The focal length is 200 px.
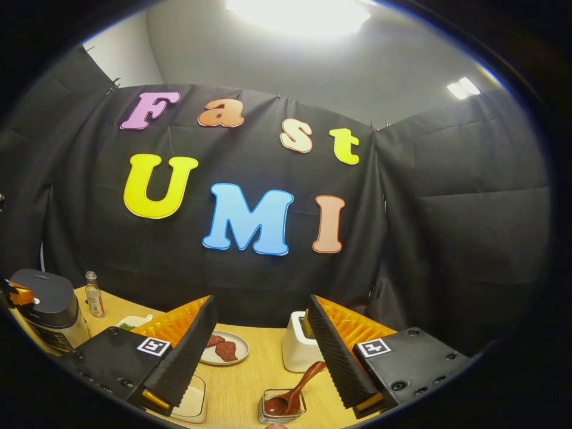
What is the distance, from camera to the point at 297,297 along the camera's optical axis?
0.787 m

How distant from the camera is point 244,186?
31.76 inches

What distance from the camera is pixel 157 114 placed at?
72.1 centimetres

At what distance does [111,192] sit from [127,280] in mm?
473

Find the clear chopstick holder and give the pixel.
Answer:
(283, 407)

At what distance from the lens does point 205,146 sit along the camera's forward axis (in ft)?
2.574

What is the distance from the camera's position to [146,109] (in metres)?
0.697

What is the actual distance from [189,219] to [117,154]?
0.574 m

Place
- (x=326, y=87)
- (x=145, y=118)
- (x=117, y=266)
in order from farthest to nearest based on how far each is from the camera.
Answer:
1. (x=326, y=87)
2. (x=145, y=118)
3. (x=117, y=266)

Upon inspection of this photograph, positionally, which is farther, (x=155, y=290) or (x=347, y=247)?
(x=347, y=247)

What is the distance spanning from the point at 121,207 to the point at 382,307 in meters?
1.353

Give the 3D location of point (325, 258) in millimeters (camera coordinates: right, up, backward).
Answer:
(188, -229, -861)

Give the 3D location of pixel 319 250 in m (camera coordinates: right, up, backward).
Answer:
(0.154, -0.185, -0.856)

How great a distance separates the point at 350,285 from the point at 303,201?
1.730ft

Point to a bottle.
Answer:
(93, 295)

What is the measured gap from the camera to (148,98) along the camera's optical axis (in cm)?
70.4

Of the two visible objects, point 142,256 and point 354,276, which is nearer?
point 142,256

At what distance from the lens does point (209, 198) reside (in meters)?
0.753

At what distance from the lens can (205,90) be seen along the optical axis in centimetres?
84.2
